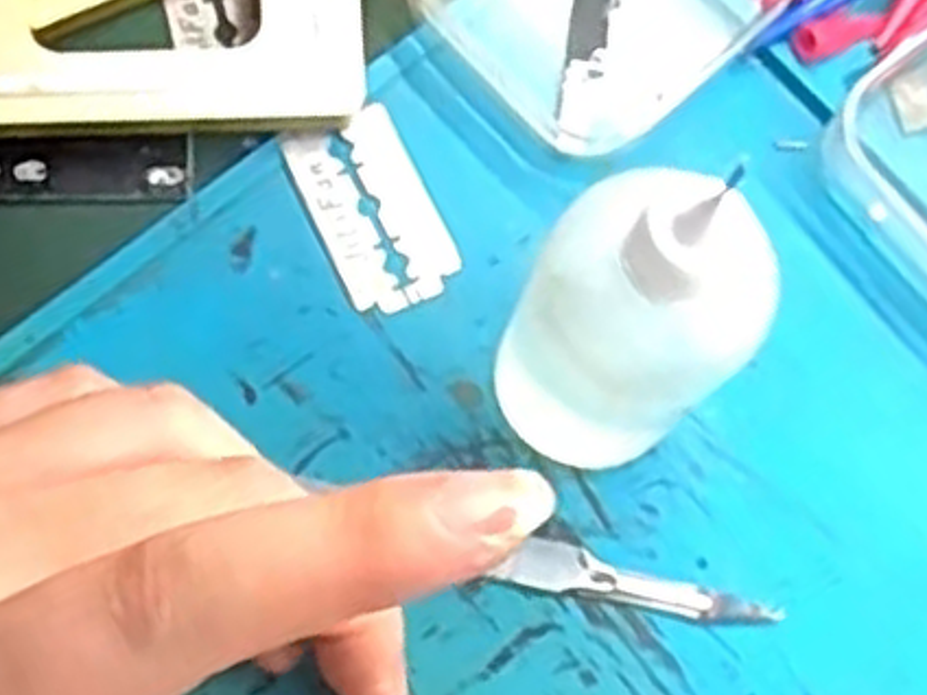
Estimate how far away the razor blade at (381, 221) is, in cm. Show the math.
Edges: (333, 129), (418, 305)
Physical span ≈ 3.8 cm
Span in pixels = √((418 - 333)² + (305 - 129)²) = 195 px
Focal length ≈ 1360 px
Depth = focal length × physical span / span in pixels = 1360 × 3.8 / 195 = 26.5 cm
